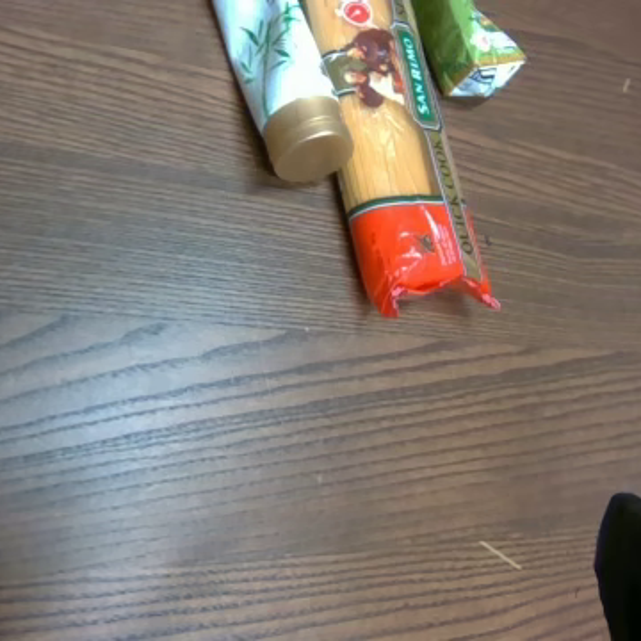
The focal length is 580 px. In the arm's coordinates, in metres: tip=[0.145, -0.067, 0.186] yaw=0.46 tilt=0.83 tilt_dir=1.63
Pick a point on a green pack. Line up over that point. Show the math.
Green pack: pixel (478, 59)
Where the gripper would land: (117, 504)
Error right in the image ≈ 0.205 m
Error up in the image ≈ 0.287 m
Image right, in the arm's axes = (cos(yaw), sin(yaw)) = (cos(0.46), sin(0.46)) = (0.896, 0.444)
Image up, in the arm's axes = (-sin(yaw), cos(yaw)) = (-0.444, 0.896)
Move = error right × image right + error up × image up = 0.205 × (0.896, 0.444) + 0.287 × (-0.444, 0.896) = (0.056, 0.348) m
Target = tip + move = (0.145, -0.067) + (0.056, 0.348) = (0.201, 0.281) m
Length of the move = √(0.056² + 0.348²) = 0.352 m
Lined up to begin with (within 0.02 m)? 0.352 ≥ 0.02, so no
